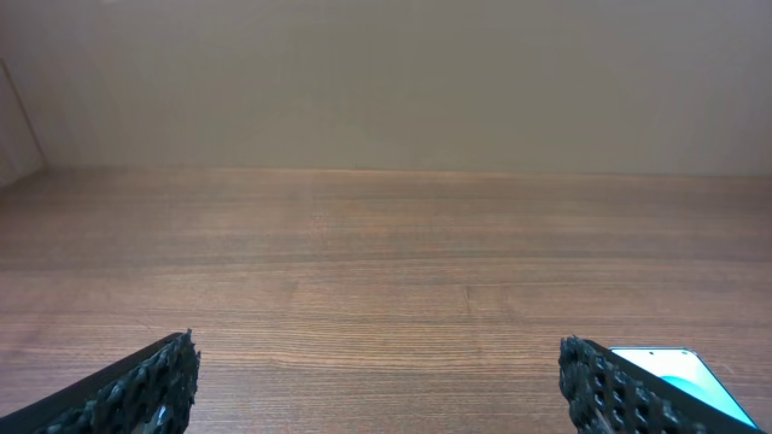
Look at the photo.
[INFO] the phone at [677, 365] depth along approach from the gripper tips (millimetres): 143
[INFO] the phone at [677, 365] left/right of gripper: right
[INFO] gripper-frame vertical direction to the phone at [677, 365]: down
